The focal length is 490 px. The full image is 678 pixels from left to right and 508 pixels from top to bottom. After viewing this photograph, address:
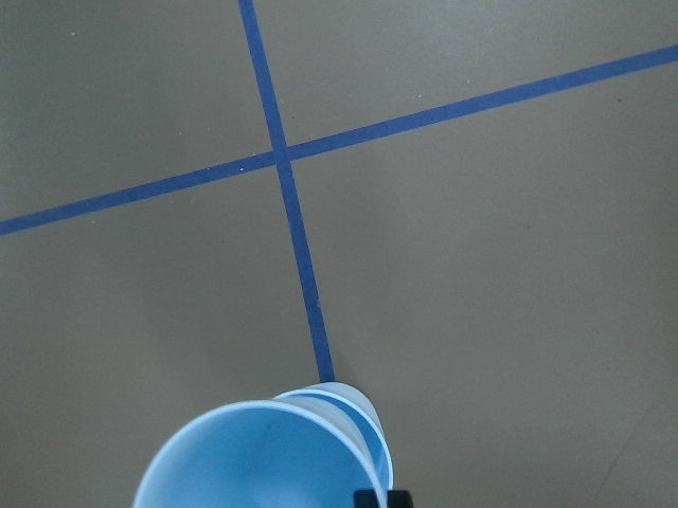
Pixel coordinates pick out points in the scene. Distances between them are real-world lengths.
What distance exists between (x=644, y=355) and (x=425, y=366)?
13.0 cm

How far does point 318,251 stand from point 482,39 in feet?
0.57

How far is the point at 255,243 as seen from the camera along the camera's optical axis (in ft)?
1.07

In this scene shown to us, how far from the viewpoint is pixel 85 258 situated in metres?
0.34

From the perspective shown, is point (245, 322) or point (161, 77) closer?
point (245, 322)

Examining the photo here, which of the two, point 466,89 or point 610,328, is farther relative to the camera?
point 466,89

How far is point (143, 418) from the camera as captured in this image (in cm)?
32.7

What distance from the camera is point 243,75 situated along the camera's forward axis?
1.108ft

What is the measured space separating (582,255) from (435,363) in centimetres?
11.2

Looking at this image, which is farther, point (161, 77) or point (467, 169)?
point (161, 77)

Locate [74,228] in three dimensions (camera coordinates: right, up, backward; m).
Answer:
(-0.187, 0.017, -0.344)

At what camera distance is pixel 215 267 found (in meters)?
0.33

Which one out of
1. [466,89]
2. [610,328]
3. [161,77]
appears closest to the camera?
[610,328]

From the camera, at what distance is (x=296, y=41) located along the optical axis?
13.19 inches

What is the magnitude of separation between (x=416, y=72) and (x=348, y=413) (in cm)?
22.1

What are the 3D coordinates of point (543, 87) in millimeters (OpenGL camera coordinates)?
(131, 106, -312)

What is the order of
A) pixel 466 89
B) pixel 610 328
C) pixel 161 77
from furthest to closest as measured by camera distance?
pixel 161 77, pixel 466 89, pixel 610 328

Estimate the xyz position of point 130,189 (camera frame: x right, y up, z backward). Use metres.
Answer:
(-0.146, 0.044, -0.341)

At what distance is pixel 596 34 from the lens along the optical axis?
1.017ft

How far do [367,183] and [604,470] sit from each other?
22.6 centimetres

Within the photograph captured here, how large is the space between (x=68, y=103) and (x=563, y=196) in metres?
0.35

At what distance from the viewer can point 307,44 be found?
0.33 m

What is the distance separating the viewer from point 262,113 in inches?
13.15
